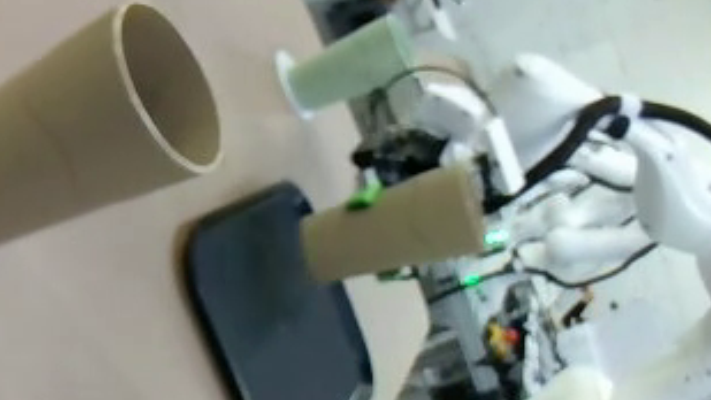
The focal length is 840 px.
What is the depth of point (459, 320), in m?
2.550
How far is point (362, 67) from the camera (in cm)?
102.9
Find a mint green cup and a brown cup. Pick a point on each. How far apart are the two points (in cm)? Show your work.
Mint green cup: at (362, 60), depth ≈ 102.5 cm
Brown cup: at (106, 122), depth ≈ 33.8 cm
Gap in the image plane ≈ 24.2 cm
Depth gap = 102.5 − 33.8 = 68.7 cm
Distance = √(gap in the image plane² + depth gap²) = √(24.2² + 68.7²) = 72.8 cm
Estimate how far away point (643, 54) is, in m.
5.079
